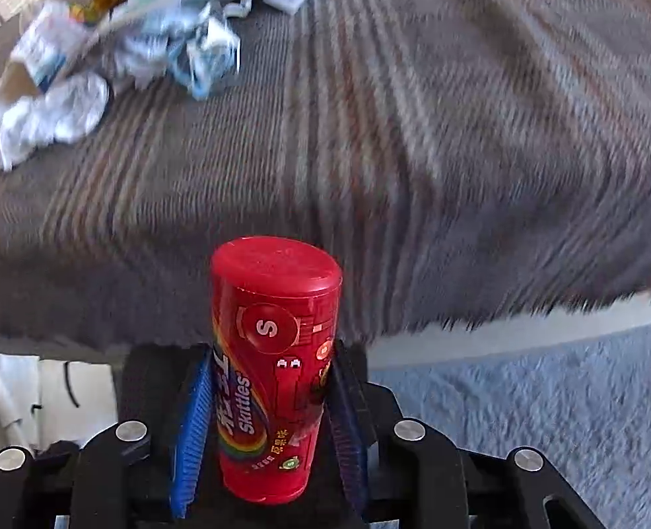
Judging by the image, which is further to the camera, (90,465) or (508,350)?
(508,350)

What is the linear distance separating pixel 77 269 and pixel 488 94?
8.50 inches

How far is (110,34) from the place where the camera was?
16.2 cm

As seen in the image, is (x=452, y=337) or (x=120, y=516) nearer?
(x=120, y=516)

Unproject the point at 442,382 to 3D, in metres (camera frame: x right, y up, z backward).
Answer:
(0.146, -0.143, -0.472)

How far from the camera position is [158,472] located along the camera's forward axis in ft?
0.217

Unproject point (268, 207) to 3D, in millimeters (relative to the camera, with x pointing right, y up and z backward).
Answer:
(-21, 22, -152)

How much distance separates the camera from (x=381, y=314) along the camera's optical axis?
242 millimetres

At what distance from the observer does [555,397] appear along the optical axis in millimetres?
435

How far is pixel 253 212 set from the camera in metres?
0.153

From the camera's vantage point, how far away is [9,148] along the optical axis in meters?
0.189

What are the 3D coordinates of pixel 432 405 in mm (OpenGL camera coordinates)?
(133, -169, -463)

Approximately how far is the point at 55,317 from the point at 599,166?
0.336 meters

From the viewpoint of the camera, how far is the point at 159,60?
0.184m

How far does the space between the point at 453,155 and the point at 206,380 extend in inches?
4.55

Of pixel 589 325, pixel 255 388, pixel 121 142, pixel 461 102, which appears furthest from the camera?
pixel 589 325

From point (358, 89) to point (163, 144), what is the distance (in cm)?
9.4

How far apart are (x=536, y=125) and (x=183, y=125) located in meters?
0.160

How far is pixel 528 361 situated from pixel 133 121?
0.494 m

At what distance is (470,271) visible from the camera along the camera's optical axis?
0.195 meters

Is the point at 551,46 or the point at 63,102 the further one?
the point at 63,102

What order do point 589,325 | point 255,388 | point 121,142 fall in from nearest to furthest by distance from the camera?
point 255,388 < point 121,142 < point 589,325

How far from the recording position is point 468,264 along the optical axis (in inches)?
7.39
